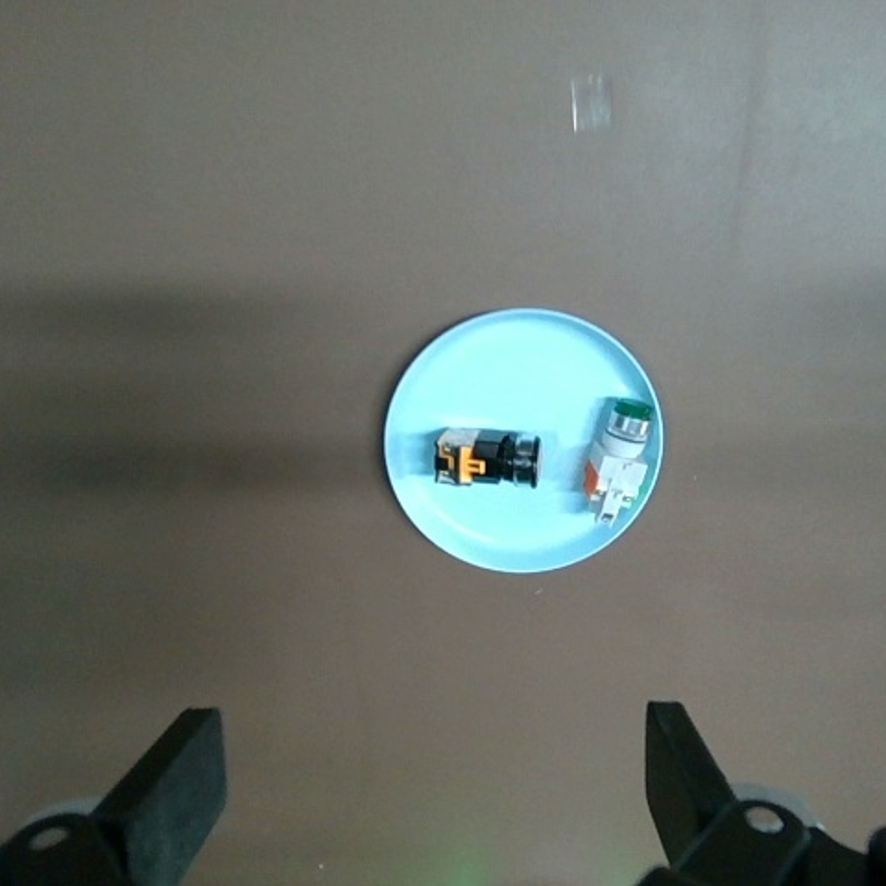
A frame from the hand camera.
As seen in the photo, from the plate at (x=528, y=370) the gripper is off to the left.
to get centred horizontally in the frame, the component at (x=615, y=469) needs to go left.
